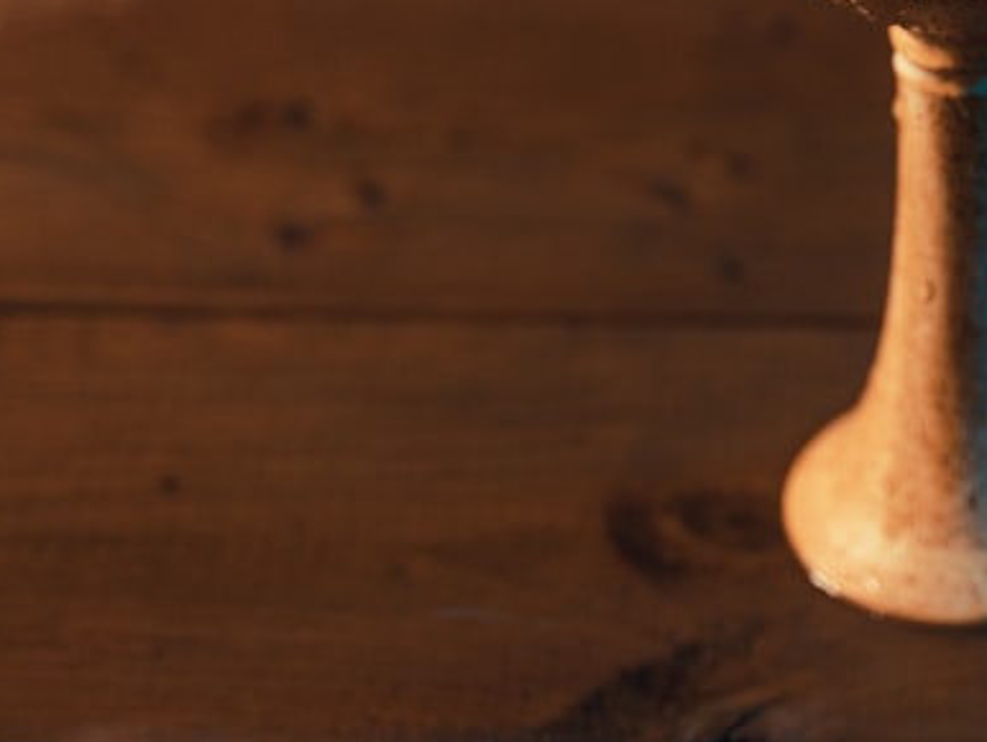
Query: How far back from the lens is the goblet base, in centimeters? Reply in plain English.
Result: Roughly 73.2 centimeters.
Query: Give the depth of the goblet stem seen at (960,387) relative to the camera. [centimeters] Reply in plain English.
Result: Close to 72.7 centimeters.
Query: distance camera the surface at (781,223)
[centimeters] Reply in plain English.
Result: 83.4 centimeters or so.
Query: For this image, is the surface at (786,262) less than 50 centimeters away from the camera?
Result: Nope
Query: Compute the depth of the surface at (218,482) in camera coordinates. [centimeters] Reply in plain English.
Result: 76.3 centimeters or so.
